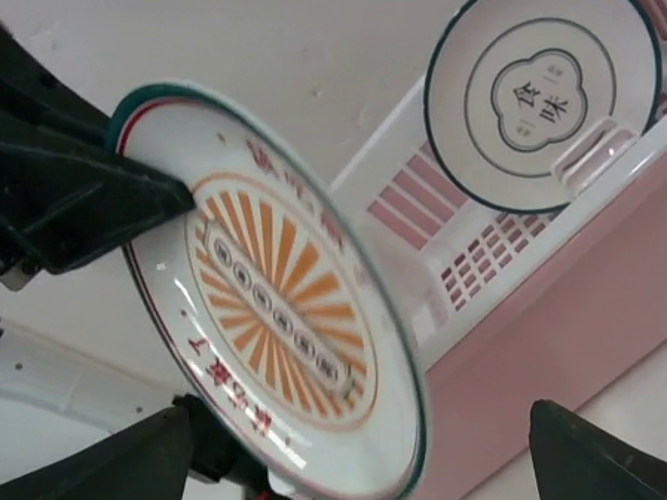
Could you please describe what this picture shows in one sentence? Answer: A black gripper holds a decorated white plate with an orange sunburst design near a pink and white rack that has another plate in it.
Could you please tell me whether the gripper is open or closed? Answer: Closed on a plate's rim
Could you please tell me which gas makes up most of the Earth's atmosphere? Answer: Nitrogen makes up most of the Earth's atmosphere.
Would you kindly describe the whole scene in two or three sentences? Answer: A tilted white plate with a dark green rim, red writing and an orange sunburst pattern is held by black gripper parts at the left. Behind it is a pink and white slotted rack holding another white plate with a dark rim and Chinese characters in its centre. The surface around them is pale, and more dark gripper parts show along the bottom edge.
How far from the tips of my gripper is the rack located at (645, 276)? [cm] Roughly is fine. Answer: ~25 cm.
